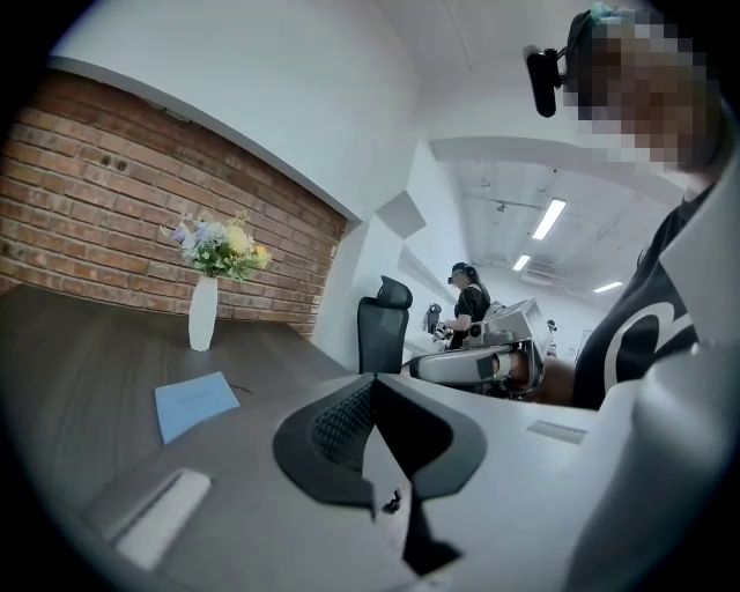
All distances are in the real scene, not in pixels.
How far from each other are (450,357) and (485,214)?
383.5 cm

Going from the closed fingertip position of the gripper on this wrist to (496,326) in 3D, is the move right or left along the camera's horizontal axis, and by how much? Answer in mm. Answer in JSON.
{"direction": "right", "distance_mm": 153}

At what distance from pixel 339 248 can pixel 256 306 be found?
22.49 inches

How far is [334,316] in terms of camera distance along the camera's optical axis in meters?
0.97

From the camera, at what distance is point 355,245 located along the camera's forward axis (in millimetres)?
963

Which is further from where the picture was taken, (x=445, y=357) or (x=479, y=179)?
(x=479, y=179)

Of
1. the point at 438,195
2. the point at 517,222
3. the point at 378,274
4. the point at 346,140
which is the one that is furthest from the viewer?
the point at 517,222

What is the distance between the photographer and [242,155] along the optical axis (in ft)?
1.56

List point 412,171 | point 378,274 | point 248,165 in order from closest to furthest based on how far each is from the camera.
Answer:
1. point 248,165
2. point 412,171
3. point 378,274

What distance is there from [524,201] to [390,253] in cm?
281.5

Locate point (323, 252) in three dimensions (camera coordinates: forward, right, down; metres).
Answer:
(0.962, -0.280, -0.237)

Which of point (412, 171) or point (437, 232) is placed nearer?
point (412, 171)

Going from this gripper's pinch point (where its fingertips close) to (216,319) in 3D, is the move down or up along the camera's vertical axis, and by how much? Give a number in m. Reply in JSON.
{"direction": "down", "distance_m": 0.049}

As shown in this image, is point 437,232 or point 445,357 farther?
point 437,232

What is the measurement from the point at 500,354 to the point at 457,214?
311.1cm

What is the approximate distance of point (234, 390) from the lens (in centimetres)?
30.3

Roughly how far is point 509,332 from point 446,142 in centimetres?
130.3

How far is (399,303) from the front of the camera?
1096mm

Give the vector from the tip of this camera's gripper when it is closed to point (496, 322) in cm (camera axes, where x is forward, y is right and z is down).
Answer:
(8.7, 15.3, -1.7)

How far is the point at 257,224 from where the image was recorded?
2.066 feet

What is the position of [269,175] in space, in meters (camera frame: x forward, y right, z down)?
(0.595, -0.435, -0.507)

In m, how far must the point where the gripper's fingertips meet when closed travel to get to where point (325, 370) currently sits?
0.51

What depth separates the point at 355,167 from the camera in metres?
0.79

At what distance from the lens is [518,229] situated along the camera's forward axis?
285.1 cm

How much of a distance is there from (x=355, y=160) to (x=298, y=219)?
0.43 metres

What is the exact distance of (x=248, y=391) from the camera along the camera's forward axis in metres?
0.32

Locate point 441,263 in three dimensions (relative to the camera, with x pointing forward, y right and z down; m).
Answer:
(2.389, 0.992, -0.446)
